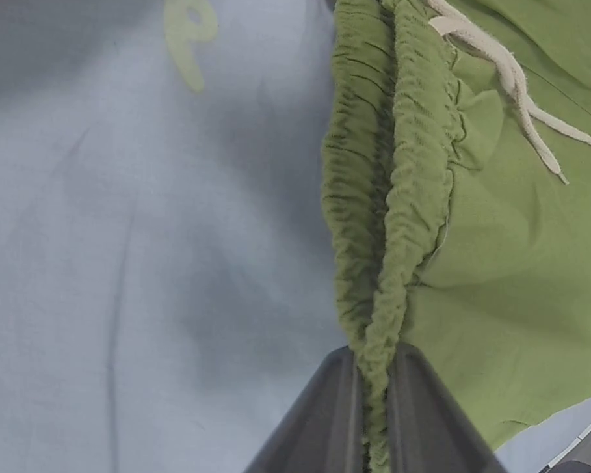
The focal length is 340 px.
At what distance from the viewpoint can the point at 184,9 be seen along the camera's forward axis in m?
0.108

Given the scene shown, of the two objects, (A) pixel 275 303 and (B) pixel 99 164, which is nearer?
(B) pixel 99 164

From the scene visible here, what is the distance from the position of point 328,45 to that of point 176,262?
0.105 m

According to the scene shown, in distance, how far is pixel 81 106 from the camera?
0.100m

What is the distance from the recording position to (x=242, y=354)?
0.415ft

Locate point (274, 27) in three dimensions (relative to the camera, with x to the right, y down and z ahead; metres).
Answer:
(-0.012, -0.083, 0.121)

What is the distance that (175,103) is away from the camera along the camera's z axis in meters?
0.111

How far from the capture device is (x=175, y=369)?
118mm

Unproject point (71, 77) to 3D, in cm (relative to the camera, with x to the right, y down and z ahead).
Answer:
(-7.8, -4.9, 9.8)

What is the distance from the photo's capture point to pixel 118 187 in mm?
108

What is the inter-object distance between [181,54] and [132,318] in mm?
92

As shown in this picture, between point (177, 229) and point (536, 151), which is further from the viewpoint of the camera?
point (536, 151)

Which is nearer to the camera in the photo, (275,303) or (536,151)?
(275,303)

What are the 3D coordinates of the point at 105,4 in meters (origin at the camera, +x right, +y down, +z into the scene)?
(-0.072, -0.077, 0.098)

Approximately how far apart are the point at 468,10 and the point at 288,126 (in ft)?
0.382

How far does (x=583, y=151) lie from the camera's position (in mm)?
190

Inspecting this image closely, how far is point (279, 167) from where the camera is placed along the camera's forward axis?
12.7cm

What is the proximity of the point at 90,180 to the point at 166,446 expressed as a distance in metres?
0.096

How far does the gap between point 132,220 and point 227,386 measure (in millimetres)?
67

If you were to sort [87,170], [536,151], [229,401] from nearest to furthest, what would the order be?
[87,170] < [229,401] < [536,151]

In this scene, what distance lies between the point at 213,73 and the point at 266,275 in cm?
7.6

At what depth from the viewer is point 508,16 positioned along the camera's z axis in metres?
0.138

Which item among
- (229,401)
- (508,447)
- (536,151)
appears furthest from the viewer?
(508,447)
